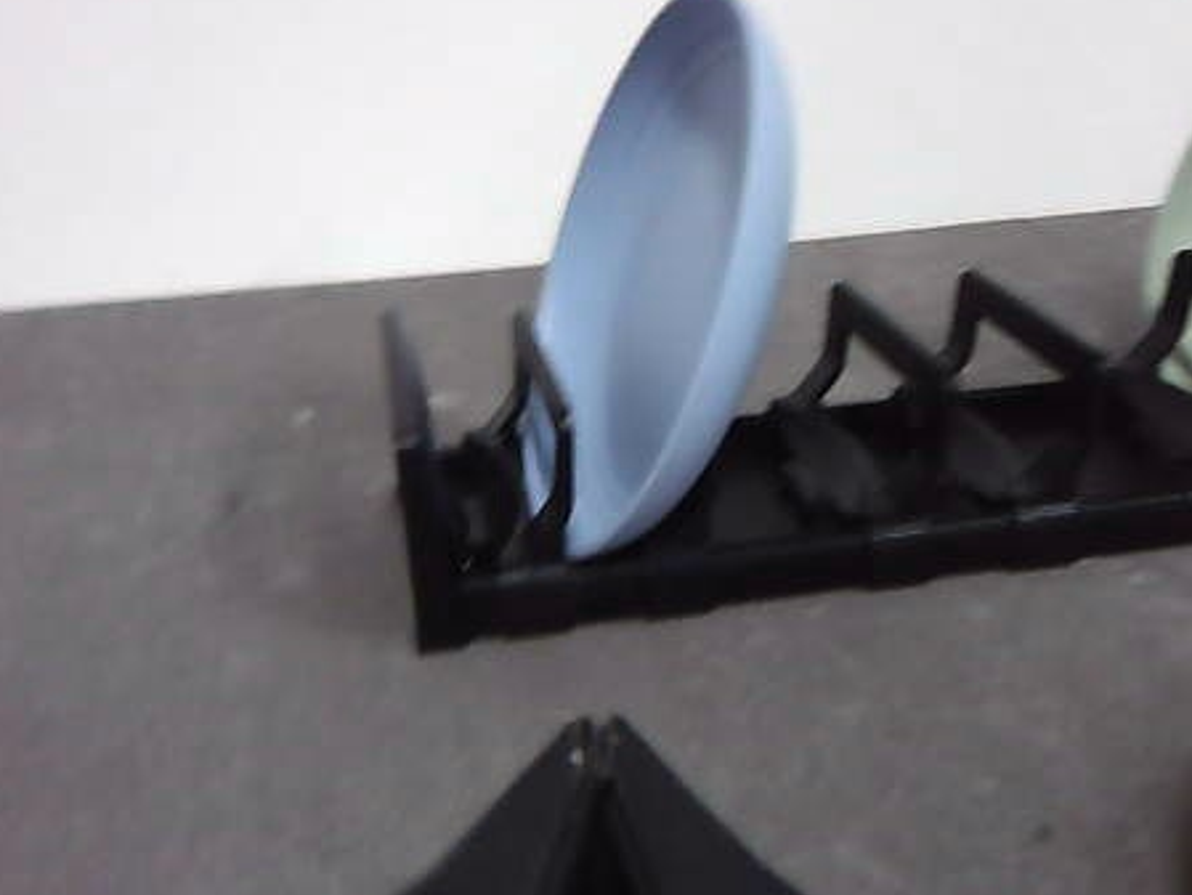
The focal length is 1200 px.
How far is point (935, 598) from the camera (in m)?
0.420
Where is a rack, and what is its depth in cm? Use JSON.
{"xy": [837, 505], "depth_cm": 44.5}
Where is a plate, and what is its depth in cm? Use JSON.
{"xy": [672, 235], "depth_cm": 44.0}
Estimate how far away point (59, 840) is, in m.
0.328
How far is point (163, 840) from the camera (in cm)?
32.7
